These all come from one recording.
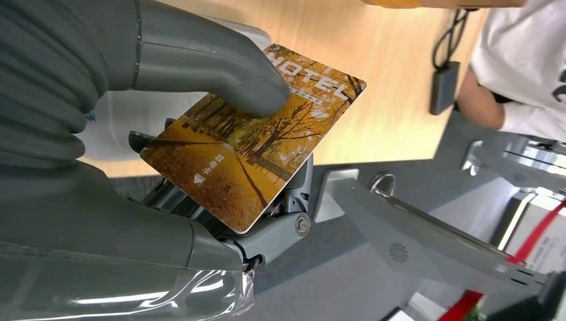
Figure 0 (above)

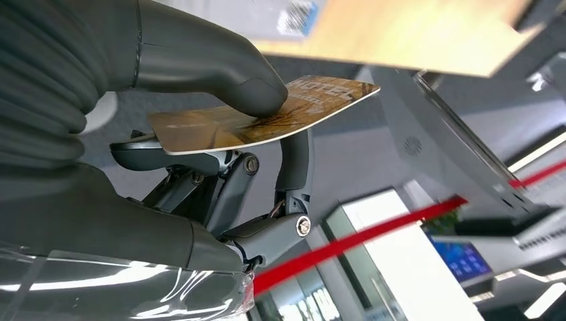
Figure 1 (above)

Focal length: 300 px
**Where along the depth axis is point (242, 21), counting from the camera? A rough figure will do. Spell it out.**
twenty centimetres

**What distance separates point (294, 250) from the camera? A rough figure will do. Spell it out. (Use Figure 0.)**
one hundred seventy-seven centimetres

